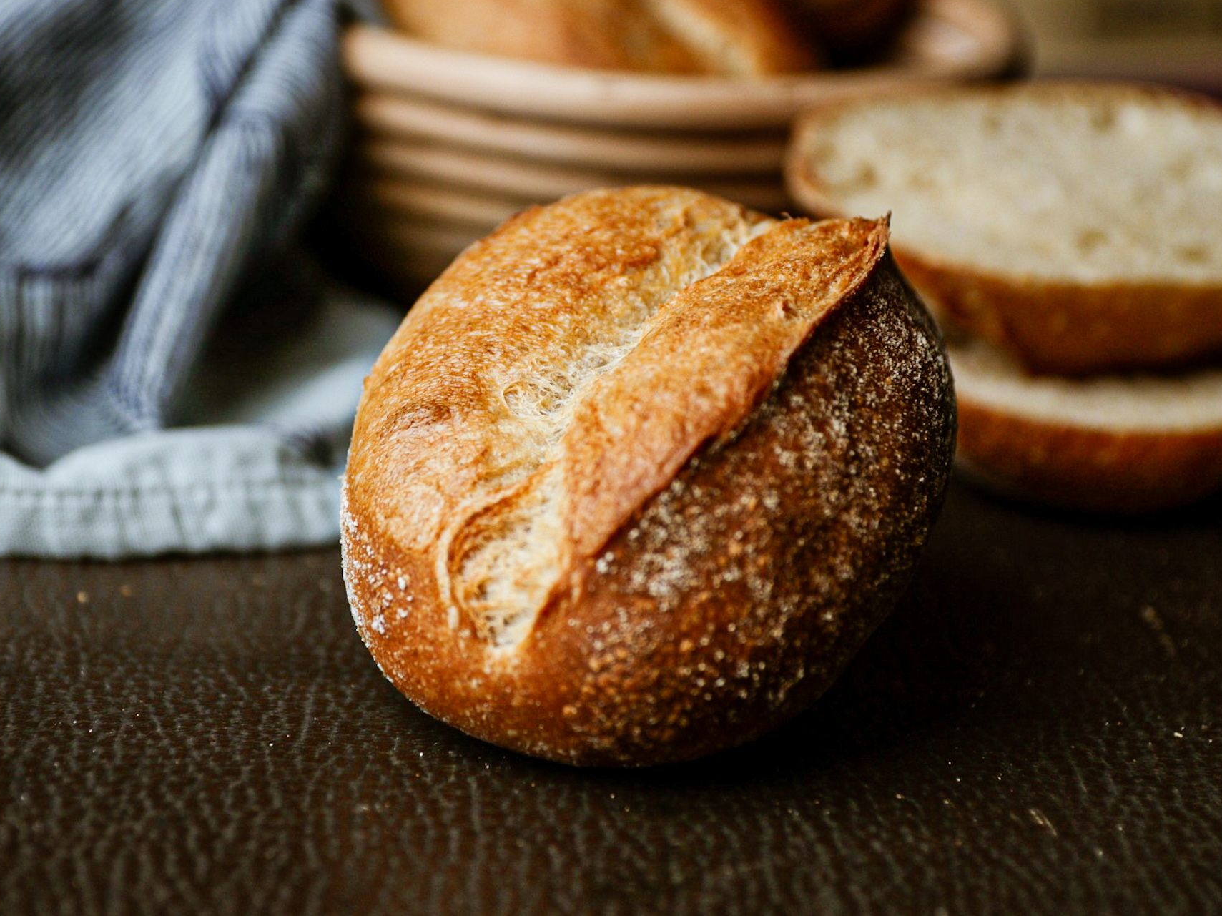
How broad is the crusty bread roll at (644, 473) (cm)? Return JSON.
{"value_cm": 8.7}
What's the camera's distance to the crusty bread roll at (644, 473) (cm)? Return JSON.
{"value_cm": 28.9}
